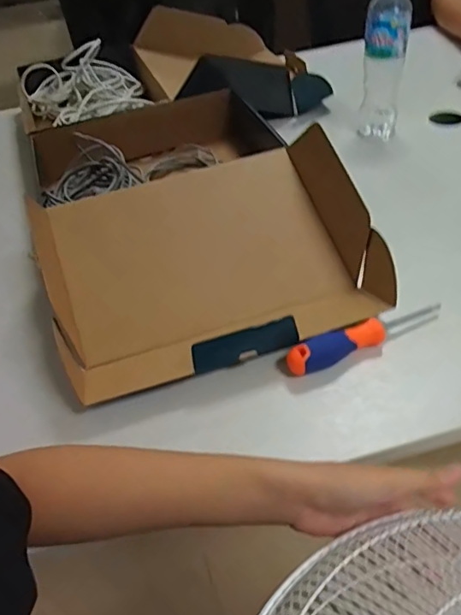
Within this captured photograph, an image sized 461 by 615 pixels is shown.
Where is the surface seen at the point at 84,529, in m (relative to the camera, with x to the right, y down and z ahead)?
(-0.113, 0.172, 0.376)

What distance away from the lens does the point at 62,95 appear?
1.079 metres

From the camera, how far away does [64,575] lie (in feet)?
2.840

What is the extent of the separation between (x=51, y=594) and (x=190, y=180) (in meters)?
0.749

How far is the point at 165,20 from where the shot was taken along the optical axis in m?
1.104

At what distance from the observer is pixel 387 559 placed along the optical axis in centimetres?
33.0

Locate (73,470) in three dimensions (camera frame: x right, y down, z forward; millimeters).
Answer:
(-116, 121, 363)

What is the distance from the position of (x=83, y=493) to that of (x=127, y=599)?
652mm

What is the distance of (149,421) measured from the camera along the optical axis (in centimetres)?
49.6

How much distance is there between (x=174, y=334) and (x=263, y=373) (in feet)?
0.413

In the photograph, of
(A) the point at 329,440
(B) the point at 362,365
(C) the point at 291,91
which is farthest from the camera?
(C) the point at 291,91

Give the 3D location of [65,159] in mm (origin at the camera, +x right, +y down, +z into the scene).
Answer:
(-253, -223, 809)

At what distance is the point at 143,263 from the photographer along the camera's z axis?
624 millimetres

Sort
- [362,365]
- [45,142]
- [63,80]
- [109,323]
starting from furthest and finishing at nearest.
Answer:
[63,80]
[45,142]
[109,323]
[362,365]

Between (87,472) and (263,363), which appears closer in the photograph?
(87,472)

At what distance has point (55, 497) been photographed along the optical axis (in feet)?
1.190

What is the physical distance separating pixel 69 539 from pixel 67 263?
322 millimetres

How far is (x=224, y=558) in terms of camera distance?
0.894 m

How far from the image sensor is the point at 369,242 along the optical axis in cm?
57.4

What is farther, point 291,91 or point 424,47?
point 424,47

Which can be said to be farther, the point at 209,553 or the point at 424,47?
the point at 424,47

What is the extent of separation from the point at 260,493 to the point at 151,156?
0.667m

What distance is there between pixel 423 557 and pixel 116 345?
1.220 ft
